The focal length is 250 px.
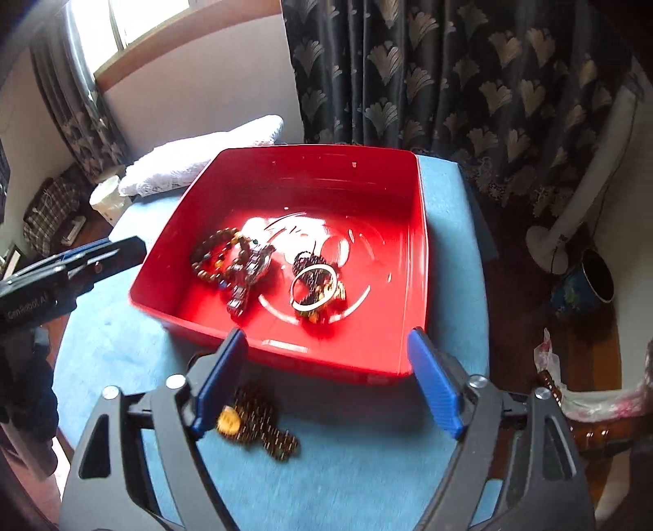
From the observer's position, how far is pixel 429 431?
0.16 metres

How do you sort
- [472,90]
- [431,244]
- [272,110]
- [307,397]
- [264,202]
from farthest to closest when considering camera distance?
1. [272,110]
2. [472,90]
3. [264,202]
4. [431,244]
5. [307,397]

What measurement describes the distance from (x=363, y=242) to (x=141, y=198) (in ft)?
1.38

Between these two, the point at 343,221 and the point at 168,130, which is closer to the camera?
the point at 343,221

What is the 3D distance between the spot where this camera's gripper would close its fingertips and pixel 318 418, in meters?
0.10

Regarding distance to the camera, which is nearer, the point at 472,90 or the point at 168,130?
the point at 472,90

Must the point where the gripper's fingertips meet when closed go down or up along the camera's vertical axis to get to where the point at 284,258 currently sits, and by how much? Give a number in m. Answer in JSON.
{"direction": "up", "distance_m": 0.046}

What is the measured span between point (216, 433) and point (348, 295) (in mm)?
180

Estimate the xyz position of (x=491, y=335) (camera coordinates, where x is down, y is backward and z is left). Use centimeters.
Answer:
(22.1, -67.7, -53.9)

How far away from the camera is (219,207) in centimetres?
30.2

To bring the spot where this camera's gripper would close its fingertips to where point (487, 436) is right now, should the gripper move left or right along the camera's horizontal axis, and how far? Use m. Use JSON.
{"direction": "right", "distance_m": 0.043}

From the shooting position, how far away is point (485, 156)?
770mm

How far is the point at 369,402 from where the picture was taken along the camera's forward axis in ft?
0.59

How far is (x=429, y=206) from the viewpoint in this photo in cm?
28.3

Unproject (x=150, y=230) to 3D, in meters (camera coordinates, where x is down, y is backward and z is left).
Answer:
(-0.058, -0.312, 0.272)

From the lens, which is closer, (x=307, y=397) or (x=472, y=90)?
(x=307, y=397)

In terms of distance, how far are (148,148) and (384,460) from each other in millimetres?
1717

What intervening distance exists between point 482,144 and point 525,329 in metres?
0.70

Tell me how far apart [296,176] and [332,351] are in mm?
218

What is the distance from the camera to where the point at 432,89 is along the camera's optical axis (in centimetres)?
57.3

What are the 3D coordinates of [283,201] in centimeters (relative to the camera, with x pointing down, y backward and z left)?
(-8.4, -30.9, 5.7)

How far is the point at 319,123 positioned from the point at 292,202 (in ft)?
2.33

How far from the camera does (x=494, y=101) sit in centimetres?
57.3

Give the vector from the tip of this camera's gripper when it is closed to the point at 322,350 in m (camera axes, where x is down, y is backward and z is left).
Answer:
(0.035, -0.080, 0.006)

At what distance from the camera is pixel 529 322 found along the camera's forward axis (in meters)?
0.67

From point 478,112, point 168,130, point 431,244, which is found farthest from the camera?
point 168,130

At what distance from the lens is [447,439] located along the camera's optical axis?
0.506ft
